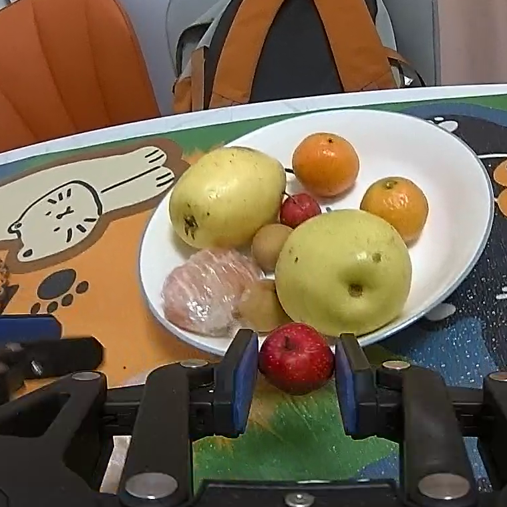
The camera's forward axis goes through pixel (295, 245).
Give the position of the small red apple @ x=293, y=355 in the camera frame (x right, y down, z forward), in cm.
(-0.2, 3.5, 12.8)
